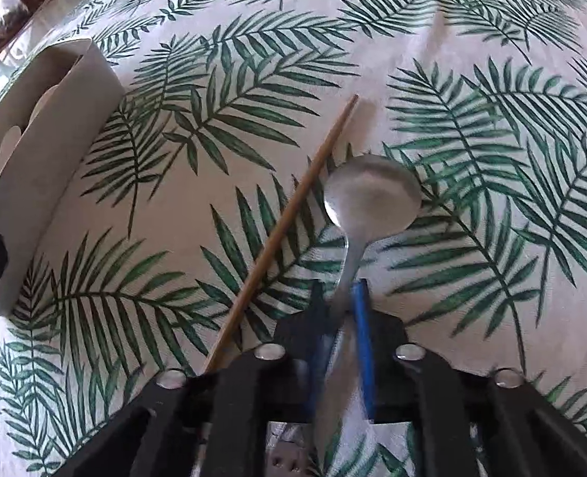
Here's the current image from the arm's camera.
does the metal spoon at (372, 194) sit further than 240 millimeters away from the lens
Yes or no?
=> No.
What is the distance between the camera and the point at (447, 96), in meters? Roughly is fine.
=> 0.16 meters.
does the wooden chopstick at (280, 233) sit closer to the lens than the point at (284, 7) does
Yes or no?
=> Yes.
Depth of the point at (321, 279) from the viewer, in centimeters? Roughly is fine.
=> 13 centimeters.
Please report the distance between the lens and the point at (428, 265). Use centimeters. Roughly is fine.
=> 13 centimeters.
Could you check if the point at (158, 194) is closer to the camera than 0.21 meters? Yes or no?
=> Yes.
